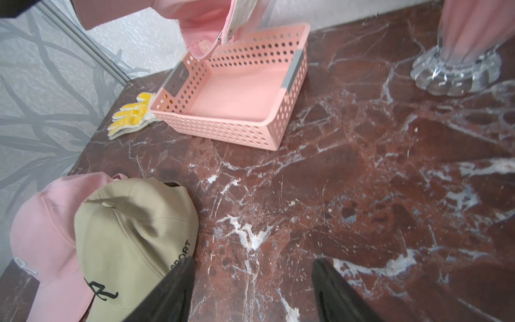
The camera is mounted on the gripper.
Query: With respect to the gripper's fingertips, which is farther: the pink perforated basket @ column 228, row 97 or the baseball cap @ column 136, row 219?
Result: pink perforated basket
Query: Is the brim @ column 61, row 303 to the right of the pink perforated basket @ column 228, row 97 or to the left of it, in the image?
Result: left
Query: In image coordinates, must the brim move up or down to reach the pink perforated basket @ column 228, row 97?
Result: up
